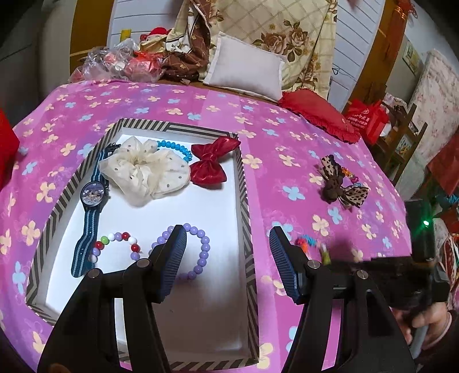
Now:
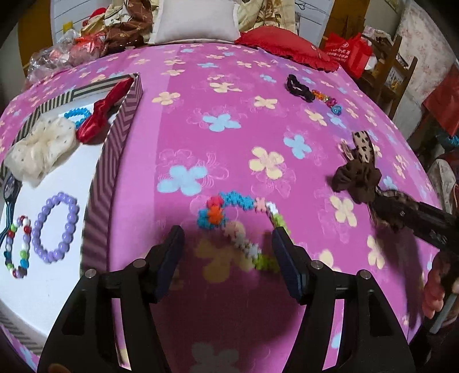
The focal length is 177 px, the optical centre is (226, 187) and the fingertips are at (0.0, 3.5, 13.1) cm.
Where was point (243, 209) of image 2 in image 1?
[310, 246]
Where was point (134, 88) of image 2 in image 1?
[236, 149]
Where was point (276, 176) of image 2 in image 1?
[325, 234]
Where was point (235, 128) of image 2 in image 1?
[302, 199]
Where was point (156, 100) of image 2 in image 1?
[245, 162]
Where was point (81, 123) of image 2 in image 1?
[187, 162]
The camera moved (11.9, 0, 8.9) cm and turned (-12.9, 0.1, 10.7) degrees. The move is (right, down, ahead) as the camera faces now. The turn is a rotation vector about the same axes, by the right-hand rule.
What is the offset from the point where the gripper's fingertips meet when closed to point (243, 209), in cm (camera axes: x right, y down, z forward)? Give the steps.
Same point in image 1: (310, 246)
Lens distortion: too large to triangulate
Depth ≈ 14.4 cm
Right of the camera = (x - centre x) × depth / focal length = (243 - 226) × 14.4 / 177 = 1.4 cm
Down from the camera = (y - centre y) × depth / focal length = (209 - 187) × 14.4 / 177 = 1.8 cm
From the fingertips = (right, down, depth) - fingertips = (1.4, 1.8, 14.4) - (0.0, 3.5, 13.1) = (1.4, -1.7, 1.3) cm
Would closing now pinch that exact spot? no
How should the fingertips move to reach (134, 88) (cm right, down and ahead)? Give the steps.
Same point in image 1: (236, 149)
Lens distortion: too large to triangulate
Depth ≈ 17.4 cm
Right of the camera ≈ -11.6 cm
Down from the camera ≈ -12.4 cm
From the fingertips = (right, down, depth) - fingertips = (-11.6, -12.4, 17.4) - (0.0, 3.5, 13.1) = (-11.6, -15.9, 4.3) cm
Would closing now pinch that exact spot? no
